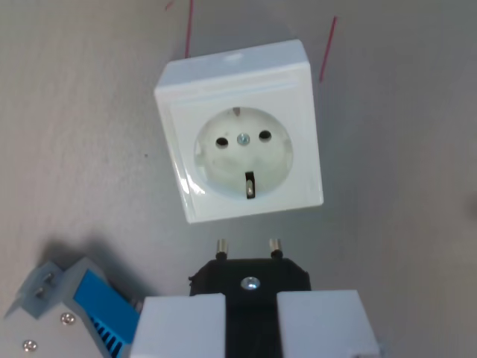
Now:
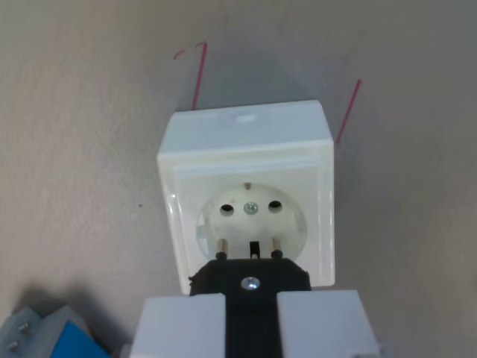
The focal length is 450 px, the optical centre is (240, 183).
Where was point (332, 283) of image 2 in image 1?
[321, 203]
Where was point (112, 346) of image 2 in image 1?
[129, 294]
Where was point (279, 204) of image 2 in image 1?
[268, 134]
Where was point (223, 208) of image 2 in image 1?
[218, 142]
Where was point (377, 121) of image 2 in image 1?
[356, 56]
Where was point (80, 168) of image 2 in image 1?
[88, 123]
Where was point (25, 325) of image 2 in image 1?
[49, 275]
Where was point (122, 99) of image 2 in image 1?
[121, 53]
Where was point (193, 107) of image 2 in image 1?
[186, 56]
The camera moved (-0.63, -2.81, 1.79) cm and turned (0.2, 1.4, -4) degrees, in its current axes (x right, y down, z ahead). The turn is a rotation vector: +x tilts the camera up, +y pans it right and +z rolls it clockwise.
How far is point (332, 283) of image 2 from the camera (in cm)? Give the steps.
In image 1: (321, 203)
Lens distortion: small
Without the rotation = (321, 203) rotated by (-0.2, -1.4, 4) degrees = (308, 210)
Shift in y = 210 - 283 = -73 px
Pixels from centre = 210 - 183 = 27 px
Depth = (focal length × move down - pixels from centre × move ahead) / shift = (450 × (-2.81) - 27 × 1.79) / (-73) = (-1264.5 - 48.33) / (-73) = -1312.83 / (-73) = 18.0 cm
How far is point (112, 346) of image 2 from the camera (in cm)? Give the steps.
In image 1: (129, 294)
Lens distortion: small
Without the rotation = (129, 294) rotated by (-0.2, -1.4, 4) degrees = (110, 288)
Shift in y = 288 - 346 = -58 px
Pixels from centre = 288 - 183 = 105 px
Depth = (focal length × move down - pixels from centre × move ahead) / shift = (450 × (-2.81) - 105 × 1.79) / (-58) = (-1264.5 - 187.95) / (-58) = -1452.45 / (-58) = 25.0 cm
